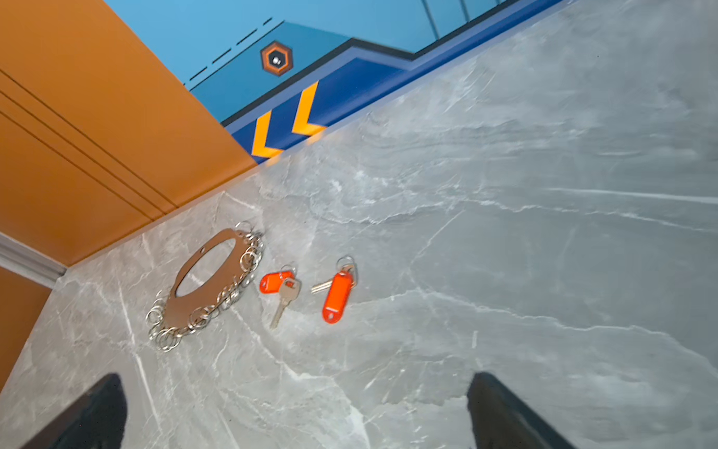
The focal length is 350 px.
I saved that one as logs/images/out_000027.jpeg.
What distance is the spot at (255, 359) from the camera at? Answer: 35.5 cm.
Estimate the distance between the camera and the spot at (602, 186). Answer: 29.4 cm.
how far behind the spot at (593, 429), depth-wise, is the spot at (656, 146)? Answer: 5.9 cm.
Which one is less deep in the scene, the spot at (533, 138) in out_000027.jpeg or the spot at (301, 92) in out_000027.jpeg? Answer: The spot at (533, 138) in out_000027.jpeg.
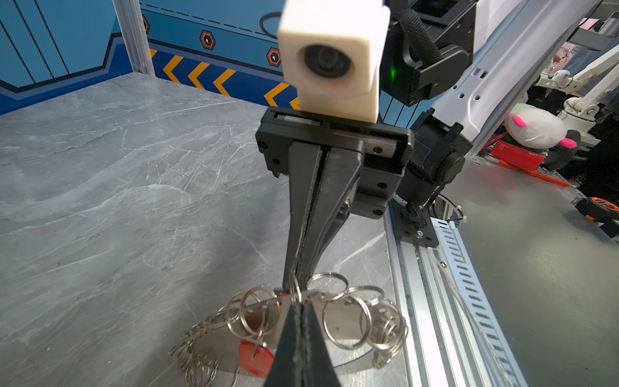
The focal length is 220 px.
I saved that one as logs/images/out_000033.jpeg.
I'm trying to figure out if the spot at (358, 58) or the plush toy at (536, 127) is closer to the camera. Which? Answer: The spot at (358, 58).
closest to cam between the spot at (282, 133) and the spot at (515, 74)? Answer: The spot at (282, 133).
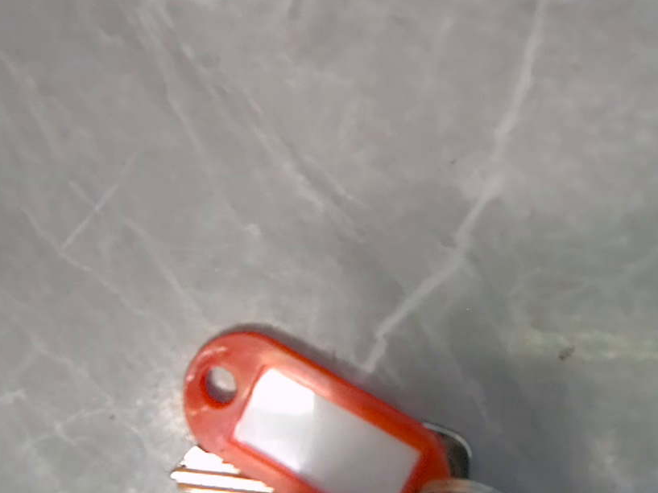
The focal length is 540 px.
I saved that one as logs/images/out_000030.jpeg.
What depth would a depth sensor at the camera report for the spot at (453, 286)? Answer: 8.9 cm.
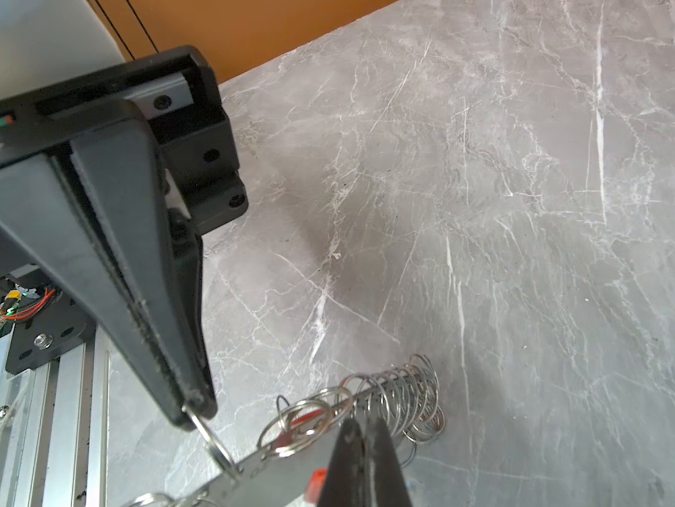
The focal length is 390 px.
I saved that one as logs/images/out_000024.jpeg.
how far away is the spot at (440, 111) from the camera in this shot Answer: 40.0 cm.
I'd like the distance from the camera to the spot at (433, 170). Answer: 35.2 cm.
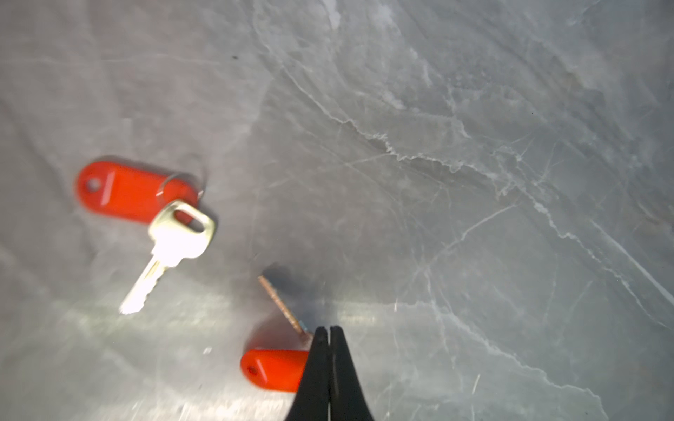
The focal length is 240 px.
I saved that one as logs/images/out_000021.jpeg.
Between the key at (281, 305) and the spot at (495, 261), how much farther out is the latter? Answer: 2.5 cm.
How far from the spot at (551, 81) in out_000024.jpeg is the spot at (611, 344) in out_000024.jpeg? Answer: 27.7 cm.
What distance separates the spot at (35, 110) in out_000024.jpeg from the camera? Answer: 11.8 cm.
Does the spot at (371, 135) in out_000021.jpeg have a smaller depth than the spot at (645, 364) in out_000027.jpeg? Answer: Yes.
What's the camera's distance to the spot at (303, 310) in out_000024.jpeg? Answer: 30.4 cm.
